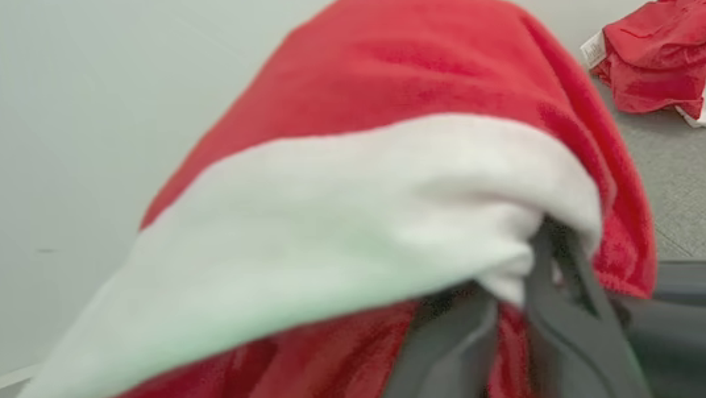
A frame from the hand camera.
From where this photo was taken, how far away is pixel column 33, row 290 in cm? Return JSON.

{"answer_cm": 66}

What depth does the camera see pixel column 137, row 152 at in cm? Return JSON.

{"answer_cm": 63}

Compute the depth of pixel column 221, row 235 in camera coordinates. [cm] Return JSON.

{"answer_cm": 10}

